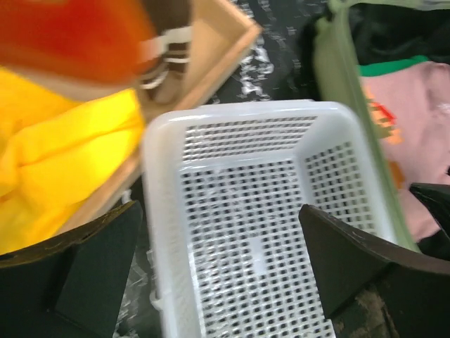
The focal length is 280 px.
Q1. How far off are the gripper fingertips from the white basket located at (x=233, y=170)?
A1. 24.3 cm

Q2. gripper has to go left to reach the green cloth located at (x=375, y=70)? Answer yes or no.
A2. No

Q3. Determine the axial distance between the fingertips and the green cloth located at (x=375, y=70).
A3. 32.4 cm

